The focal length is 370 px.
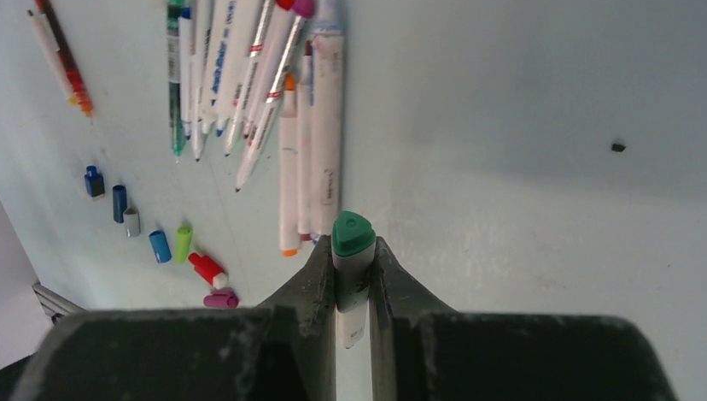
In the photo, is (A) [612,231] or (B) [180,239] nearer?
(A) [612,231]

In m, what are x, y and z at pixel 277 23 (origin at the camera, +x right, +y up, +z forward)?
(-0.037, 0.086, 0.179)

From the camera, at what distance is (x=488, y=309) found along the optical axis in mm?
181

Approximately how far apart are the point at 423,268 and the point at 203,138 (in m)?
0.173

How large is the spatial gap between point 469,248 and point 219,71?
172 mm

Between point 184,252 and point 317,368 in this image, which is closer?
point 317,368

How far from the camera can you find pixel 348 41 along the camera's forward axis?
17.1 cm

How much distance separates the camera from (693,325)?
134 millimetres

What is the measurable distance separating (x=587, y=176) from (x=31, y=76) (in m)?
0.516

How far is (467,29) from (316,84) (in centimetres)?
7.1

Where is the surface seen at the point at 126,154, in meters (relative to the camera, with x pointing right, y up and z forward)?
(-0.206, 0.042, 0.333)

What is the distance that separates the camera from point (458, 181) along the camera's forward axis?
6.53 inches

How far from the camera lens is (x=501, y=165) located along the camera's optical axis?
153 mm

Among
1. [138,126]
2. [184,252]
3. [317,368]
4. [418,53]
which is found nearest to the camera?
[317,368]

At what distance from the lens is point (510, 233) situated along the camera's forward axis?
0.529ft

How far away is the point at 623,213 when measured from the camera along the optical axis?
134 millimetres

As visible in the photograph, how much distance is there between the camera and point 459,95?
152 mm

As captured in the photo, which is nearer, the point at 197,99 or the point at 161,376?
the point at 161,376

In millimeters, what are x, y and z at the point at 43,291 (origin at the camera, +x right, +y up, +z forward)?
(-623, -184, 735)

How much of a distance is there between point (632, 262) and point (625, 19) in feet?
0.286

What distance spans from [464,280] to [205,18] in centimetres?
20.3

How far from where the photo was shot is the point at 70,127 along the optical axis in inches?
15.01

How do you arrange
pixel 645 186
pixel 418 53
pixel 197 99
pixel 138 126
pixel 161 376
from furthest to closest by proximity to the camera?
pixel 138 126 → pixel 197 99 → pixel 418 53 → pixel 645 186 → pixel 161 376
